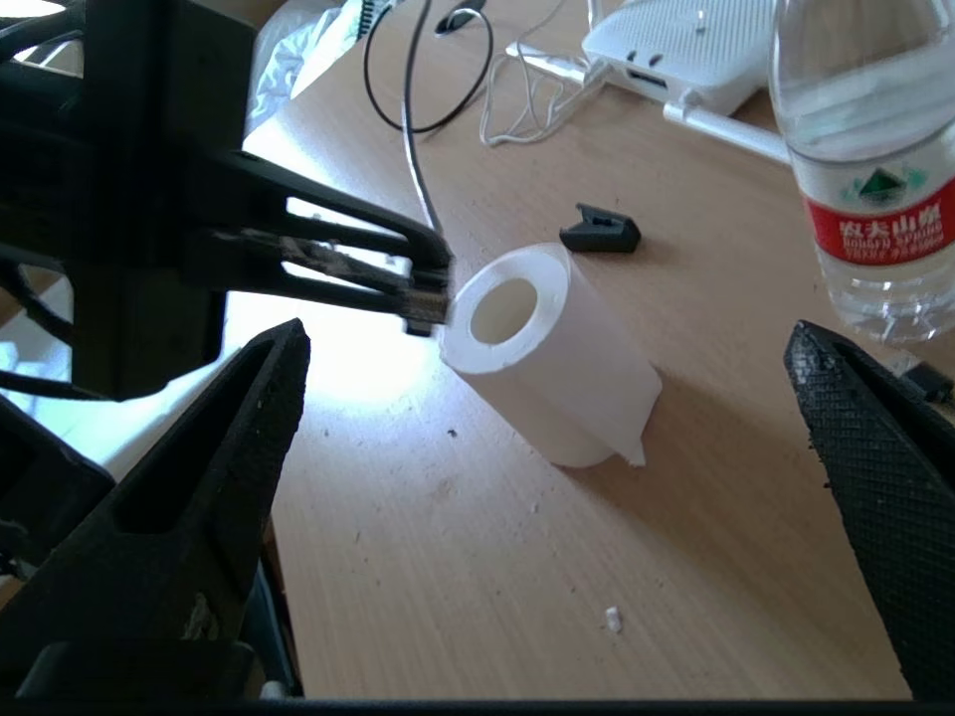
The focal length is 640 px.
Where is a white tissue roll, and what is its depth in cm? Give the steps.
Pixel: (544, 358)
Edge pixels: (506, 422), (614, 314)
Apparent span = sqrt((614 - 506)^2 + (422 - 314)^2) = 153 px
Actual span: about 7.5 cm
Distance from the camera = focal length * actual span / apparent span = 640 * 7.5 / 153 = 31.4 cm
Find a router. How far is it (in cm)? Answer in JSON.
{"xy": [705, 56], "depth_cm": 44.4}
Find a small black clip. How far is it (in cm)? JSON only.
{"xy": [600, 230], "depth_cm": 42.1}
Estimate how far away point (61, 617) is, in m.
0.061
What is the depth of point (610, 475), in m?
0.327
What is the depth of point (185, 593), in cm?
6.9
